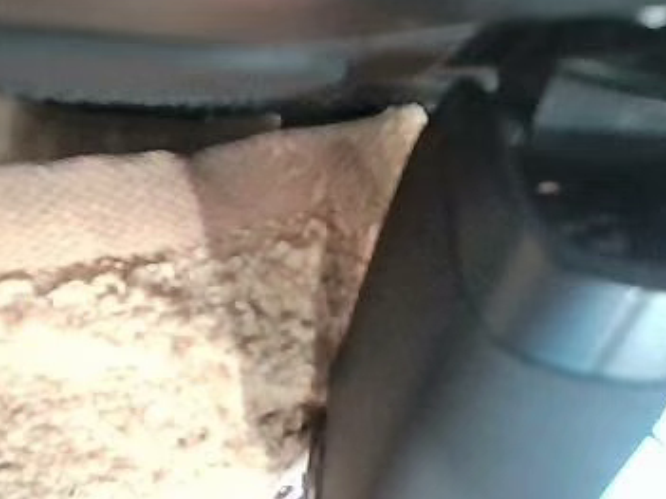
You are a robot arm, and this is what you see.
Tell me the distance between the camera and the spot at pixel [264, 145]. In centimetres, please. Answer in a sentence. Answer: The spot at pixel [264, 145] sits about 8.2 cm away.
Depth reading at the spot at pixel [274, 416] (centimetres)? Answer in a sentence. Answer: I'd estimate 8.9 cm.
Looking from the camera, how much further away is the spot at pixel [215, 412] than the spot at pixel [40, 80] (centimetres)? Tell me briefly. Answer: Roughly 2.7 cm.
